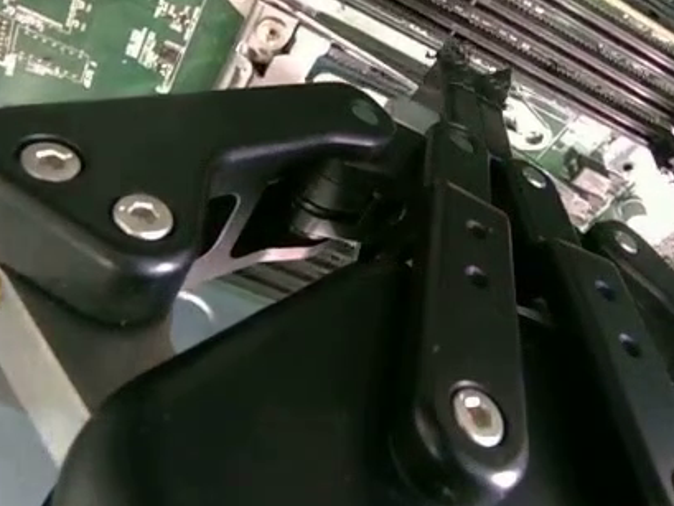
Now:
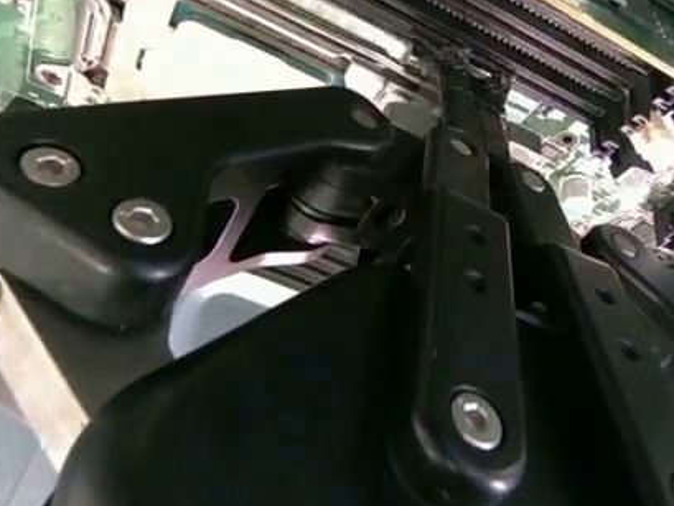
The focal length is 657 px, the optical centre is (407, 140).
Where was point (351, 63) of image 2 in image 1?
hidden
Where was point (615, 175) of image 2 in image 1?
out of view
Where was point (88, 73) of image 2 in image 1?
hidden
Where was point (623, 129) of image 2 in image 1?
out of view
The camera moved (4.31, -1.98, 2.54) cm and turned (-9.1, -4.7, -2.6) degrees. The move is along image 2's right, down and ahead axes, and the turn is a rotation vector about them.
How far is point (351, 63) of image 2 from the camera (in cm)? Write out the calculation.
In image 1: hidden, so can't triangulate
Estimated depth ~ 15.5 cm
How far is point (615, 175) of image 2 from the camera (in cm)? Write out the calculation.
In image 1: out of view, so can't triangulate
Estimated depth ~ 14.9 cm
